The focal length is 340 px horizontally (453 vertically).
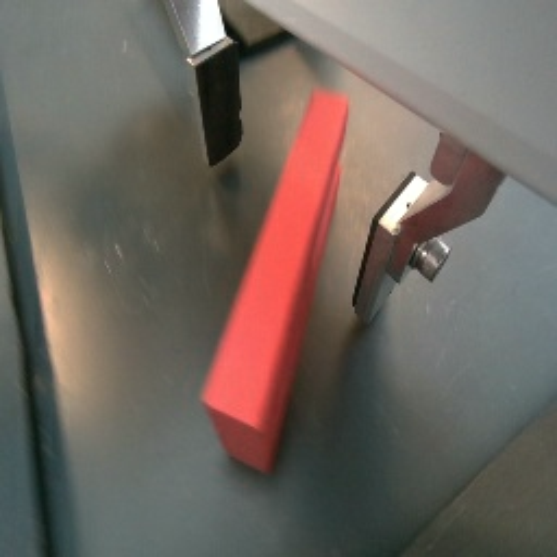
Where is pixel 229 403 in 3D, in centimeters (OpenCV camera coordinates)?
(-1.0, 2.3, 8.3)

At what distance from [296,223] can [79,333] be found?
9.5 centimetres

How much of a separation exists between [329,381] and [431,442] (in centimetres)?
3.7

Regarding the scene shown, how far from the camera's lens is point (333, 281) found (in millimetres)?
143

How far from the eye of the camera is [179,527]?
0.11 meters

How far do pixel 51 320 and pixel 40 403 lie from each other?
2.7 cm

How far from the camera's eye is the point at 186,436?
11.8 centimetres

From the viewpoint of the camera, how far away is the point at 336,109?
0.13 meters

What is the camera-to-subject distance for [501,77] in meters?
0.06

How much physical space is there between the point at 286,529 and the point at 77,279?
0.12m

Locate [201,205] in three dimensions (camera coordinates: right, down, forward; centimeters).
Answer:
(-3.4, -2.6, 16.4)

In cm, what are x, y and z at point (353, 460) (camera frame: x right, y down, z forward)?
(2.7, 4.6, 11.3)

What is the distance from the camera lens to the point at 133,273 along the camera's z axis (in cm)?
14.8

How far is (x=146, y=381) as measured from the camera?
0.416 feet

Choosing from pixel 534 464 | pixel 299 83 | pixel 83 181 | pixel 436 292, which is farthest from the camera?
pixel 299 83

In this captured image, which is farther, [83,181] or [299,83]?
[299,83]

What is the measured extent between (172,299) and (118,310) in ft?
0.07

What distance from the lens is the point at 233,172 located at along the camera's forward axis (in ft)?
0.57

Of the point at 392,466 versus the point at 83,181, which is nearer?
the point at 392,466

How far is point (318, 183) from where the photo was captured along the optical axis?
11.2 centimetres

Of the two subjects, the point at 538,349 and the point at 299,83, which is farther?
the point at 299,83

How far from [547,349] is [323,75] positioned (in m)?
0.16

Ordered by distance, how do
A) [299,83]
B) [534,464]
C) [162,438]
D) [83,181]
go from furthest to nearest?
[299,83]
[83,181]
[162,438]
[534,464]
